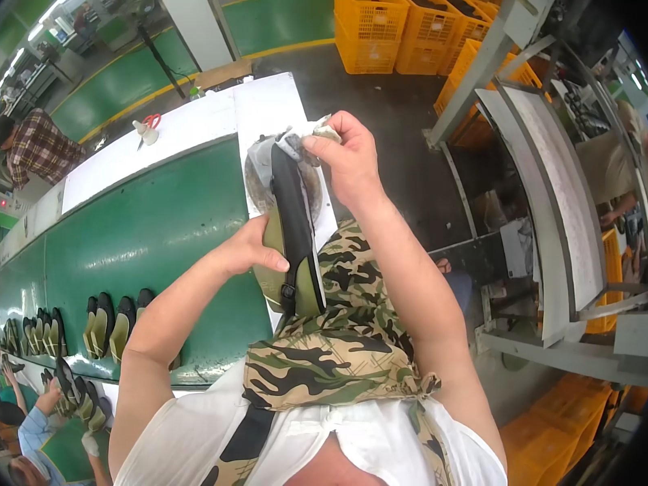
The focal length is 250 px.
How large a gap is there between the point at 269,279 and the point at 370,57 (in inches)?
78.01

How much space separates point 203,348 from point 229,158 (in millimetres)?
674

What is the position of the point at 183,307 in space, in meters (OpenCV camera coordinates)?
(-0.208, 0.098, 0.321)

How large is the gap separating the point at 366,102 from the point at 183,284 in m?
1.919

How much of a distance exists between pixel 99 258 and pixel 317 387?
3.718 ft

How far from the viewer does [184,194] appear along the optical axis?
0.791m

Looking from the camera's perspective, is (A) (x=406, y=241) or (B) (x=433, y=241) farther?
(B) (x=433, y=241)

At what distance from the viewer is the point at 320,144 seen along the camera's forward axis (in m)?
0.276

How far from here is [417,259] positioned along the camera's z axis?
12.30 inches

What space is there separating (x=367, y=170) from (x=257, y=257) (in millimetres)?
186

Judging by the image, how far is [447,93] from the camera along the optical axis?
1.451m

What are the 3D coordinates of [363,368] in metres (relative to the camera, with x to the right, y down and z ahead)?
(0.057, 0.170, 0.304)

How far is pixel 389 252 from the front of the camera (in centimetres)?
31.9

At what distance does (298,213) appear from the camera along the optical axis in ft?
1.014

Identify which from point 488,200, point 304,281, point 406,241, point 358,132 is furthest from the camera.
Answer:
point 488,200

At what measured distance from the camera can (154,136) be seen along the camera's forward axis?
775mm

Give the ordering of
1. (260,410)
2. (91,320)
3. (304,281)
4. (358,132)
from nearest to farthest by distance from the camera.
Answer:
(260,410) → (358,132) → (304,281) → (91,320)

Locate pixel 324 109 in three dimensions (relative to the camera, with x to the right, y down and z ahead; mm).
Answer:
(16, -1036, 1740)

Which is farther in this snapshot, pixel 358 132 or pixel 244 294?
pixel 244 294

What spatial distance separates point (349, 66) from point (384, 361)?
214.7 centimetres

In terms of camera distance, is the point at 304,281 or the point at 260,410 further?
the point at 304,281

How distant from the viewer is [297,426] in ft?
0.584

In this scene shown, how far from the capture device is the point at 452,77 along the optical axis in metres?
1.323
